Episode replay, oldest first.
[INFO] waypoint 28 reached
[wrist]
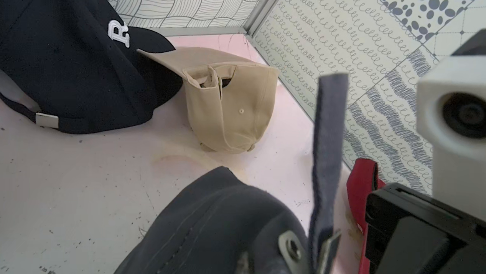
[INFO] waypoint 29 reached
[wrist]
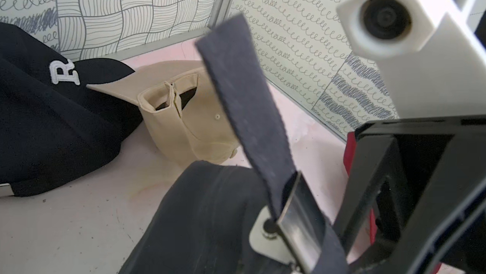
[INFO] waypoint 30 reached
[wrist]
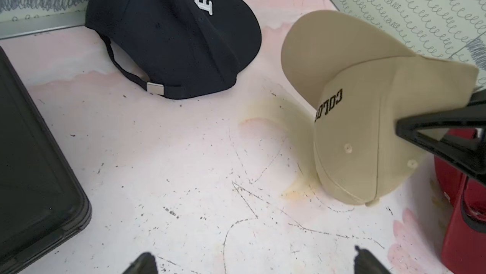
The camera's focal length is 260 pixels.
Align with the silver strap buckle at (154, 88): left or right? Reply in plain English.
To grasp the silver strap buckle at (154, 88), the jaws have to slide left.
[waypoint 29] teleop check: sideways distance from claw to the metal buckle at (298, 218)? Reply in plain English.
With respect to the gripper tips, the lateral displacement of the metal buckle at (298, 218) is 0.5 in to the right.
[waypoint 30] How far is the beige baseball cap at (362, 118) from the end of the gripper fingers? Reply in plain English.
Measured at the fingertips, my distance to the beige baseball cap at (362, 118) is 7.6 in.
